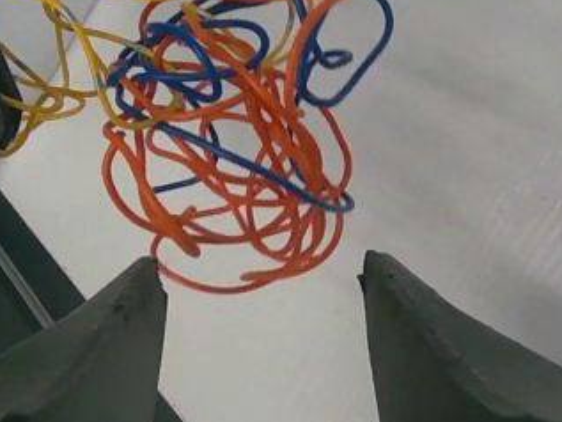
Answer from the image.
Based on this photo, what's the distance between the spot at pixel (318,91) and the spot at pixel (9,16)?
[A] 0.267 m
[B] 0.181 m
B
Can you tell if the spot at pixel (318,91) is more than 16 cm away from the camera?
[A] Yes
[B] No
A
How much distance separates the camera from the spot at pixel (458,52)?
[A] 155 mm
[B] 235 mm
B
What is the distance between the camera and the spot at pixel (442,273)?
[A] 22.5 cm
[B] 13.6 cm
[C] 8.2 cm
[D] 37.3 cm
A
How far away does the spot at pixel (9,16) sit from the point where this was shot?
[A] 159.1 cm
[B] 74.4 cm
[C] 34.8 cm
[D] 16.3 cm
C
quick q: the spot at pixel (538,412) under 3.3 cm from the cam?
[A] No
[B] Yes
A
